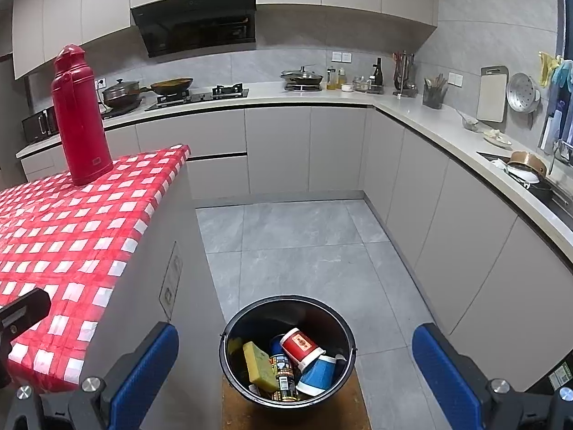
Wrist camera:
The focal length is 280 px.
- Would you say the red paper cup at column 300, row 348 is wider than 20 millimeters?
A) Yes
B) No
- A
